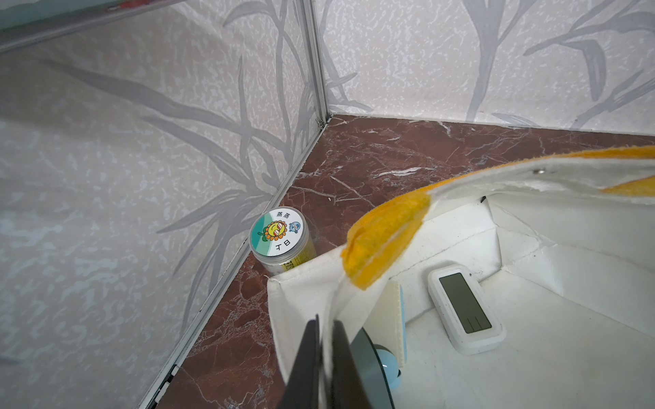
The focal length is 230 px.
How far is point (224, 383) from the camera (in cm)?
29.0
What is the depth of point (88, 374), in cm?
27.3
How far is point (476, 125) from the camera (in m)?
0.53
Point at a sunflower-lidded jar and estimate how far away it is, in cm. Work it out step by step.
Pixel: (280, 240)
Opposite edges: (253, 252), (307, 227)
Span in the image = √((307 - 253)² + (252 - 227)²) = 60 px
Physical span ≈ 7.9 cm
Depth = focal length × physical span / span in the image = 230 × 7.9 / 60 = 30.3 cm
